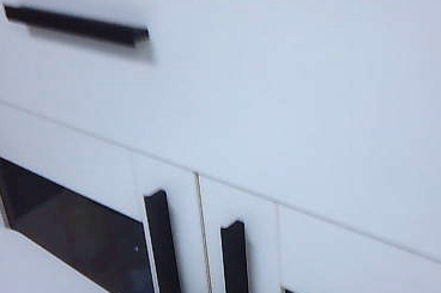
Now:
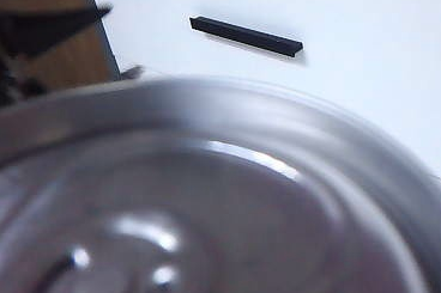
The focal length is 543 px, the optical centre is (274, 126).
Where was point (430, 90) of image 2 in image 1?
[318, 84]
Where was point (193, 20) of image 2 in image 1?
[8, 9]
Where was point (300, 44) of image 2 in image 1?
[144, 31]
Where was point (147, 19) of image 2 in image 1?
out of view
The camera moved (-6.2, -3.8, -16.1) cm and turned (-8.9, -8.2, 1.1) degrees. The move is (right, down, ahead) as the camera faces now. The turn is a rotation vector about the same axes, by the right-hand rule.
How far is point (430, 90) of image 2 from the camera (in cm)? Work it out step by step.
Match in image 1: (318, 84)
Lens distortion: small
Without the rotation = (318, 84) rotated by (8.9, 8.2, -1.1) degrees = (398, -6)
Disparity in y = -6 - 90 = -96 px
Pixels from centre = -6 - 126 = -132 px
Depth = (focal length × move down - pixels from centre × move ahead) / disparity = (543 × (-3.8) - (-132) × (-16.1)) / (-96) = (-2063.4 - 2125.2) / (-96) = -4188.6 / (-96) = 43.6 cm
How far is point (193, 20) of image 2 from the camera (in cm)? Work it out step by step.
Match in image 1: (8, 9)
Lens distortion: small
Without the rotation = (8, 9) rotated by (8.9, 8.2, -1.1) degrees = (86, -69)
Disparity in x = 86 - 193 = -107 px
Pixels from centre = 86 - 274 = -188 px
Depth = (focal length × move right - pixels from centre × move ahead) / disparity = (543 × (-6.2) - (-188) × (-16.1)) / (-107) = (-3366.6 - 3026.8) / (-107) = -6393.4 / (-107) = 59.8 cm
